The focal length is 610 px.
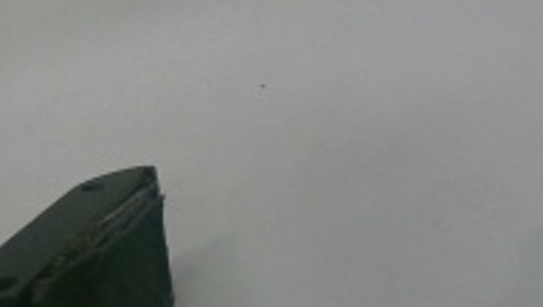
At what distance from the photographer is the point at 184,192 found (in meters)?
0.119

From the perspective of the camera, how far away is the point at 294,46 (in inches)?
5.63

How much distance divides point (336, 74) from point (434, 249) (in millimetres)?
48

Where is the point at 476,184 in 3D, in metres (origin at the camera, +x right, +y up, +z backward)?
(0.039, -0.006, -0.113)

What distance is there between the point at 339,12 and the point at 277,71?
24mm

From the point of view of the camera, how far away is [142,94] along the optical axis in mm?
137

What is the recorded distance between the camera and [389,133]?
124 millimetres

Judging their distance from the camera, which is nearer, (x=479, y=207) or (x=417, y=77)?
(x=479, y=207)

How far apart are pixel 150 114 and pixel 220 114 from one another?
0.015m

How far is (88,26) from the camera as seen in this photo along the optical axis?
0.153 metres

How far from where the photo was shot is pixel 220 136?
0.128 meters

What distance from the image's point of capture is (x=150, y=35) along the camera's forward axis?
15.0 centimetres

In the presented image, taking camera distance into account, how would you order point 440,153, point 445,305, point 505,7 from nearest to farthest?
point 445,305 < point 440,153 < point 505,7

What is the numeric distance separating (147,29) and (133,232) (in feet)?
0.257

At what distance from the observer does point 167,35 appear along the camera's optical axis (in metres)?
0.149

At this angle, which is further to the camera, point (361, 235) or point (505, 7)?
point (505, 7)

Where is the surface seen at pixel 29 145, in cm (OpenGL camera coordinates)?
(-4.7, 0.1, -13.2)

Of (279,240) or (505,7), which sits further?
(505,7)

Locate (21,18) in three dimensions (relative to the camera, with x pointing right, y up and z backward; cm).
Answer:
(-5.7, 3.1, -15.7)

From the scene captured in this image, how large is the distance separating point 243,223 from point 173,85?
0.130 ft

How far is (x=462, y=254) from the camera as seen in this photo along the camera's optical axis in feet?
0.341

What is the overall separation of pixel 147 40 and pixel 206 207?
50 mm

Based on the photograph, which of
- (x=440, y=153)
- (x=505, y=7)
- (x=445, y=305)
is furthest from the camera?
(x=505, y=7)
